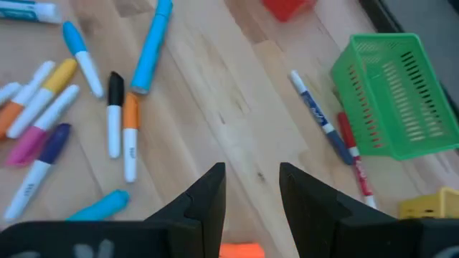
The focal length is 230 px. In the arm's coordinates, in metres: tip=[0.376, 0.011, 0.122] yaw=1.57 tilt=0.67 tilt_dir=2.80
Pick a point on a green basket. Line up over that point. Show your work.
Green basket: pixel (398, 97)
Spot straight below the gripper: (206, 182)
Error right in the image ≈ 0.269 m
Error up in the image ≈ 0.121 m
Image right, in the arm's axes = (cos(yaw), sin(yaw)) = (cos(1.57), sin(1.57)) = (0.001, 1.000)
Image up, in the arm's axes = (-sin(yaw), cos(yaw)) = (-1.000, 0.001)
Move = error right × image right + error up × image up = 0.269 × (0.001, 1.000) + 0.121 × (-1.000, 0.001) = (-0.121, 0.269) m
New position = tip + move = (0.376, 0.011) + (-0.121, 0.269) = (0.255, 0.280) m
Length of the move = √((-0.121)² + 0.269²) = 0.295 m
Lined up already (within 0.02 m)? 0.295 ≥ 0.02, so no
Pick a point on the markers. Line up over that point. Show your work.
Markers: pixel (130, 136)
Spot straight below the gripper: (206, 182)
Error right in the image ≈ -0.076 m
Error up in the image ≈ 0.041 m
Image right, in the arm's axes = (cos(yaw), sin(yaw)) = (cos(1.57), sin(1.57)) = (0.001, 1.000)
Image up, in the arm's axes = (-sin(yaw), cos(yaw)) = (-1.000, 0.001)
Move = error right × image right + error up × image up = -0.076 × (0.001, 1.000) + 0.041 × (-1.000, 0.001) = (-0.041, -0.076) m
New position = tip + move = (0.376, 0.011) + (-0.041, -0.076) = (0.335, -0.065) m
Length of the move = √((-0.041)² + (-0.076)²) = 0.086 m
Lined up already (within 0.02 m)? 0.086 ≥ 0.02, so no
